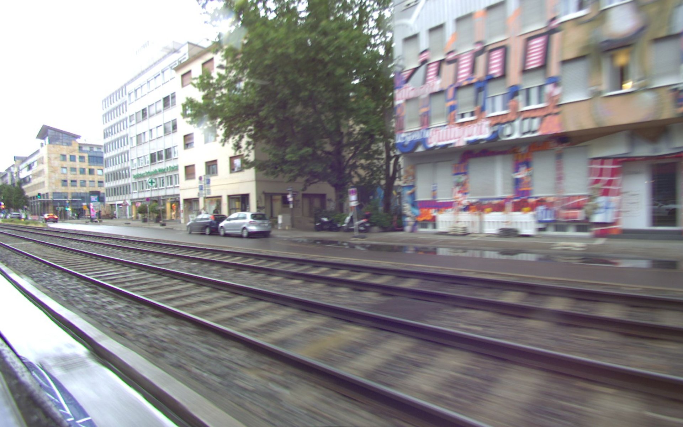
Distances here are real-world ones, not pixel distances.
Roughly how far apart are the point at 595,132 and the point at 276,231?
2113 cm

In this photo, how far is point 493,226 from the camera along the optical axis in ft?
55.0

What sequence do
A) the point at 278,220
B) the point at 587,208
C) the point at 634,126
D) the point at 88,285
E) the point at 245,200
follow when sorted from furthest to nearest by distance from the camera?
1. the point at 245,200
2. the point at 278,220
3. the point at 587,208
4. the point at 634,126
5. the point at 88,285

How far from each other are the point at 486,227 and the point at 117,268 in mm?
15202

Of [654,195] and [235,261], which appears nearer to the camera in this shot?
[235,261]

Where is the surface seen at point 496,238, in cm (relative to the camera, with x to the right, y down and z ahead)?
(746, 117, 1653)

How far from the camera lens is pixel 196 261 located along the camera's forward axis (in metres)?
10.8

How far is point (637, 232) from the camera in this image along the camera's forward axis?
13.9 m

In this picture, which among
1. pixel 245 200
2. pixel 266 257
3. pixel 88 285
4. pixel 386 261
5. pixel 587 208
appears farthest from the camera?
pixel 245 200

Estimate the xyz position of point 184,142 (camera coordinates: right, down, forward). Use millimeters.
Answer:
(-16358, -7293, 38355)

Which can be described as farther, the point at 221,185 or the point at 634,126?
the point at 221,185

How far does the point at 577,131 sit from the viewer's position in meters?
14.2

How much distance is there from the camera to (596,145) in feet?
47.8

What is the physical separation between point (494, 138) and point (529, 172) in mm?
2220

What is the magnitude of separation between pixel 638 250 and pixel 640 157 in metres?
4.50

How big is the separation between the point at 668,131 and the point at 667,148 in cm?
61

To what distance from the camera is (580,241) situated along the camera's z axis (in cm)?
1396

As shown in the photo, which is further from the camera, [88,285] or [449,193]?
[449,193]

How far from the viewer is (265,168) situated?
2385 centimetres

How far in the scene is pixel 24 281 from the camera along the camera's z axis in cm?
894

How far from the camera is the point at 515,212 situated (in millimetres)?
16583

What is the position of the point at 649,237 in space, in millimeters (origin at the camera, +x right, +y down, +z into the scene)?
(11908, 927, 13502)

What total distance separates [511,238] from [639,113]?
6.32 metres
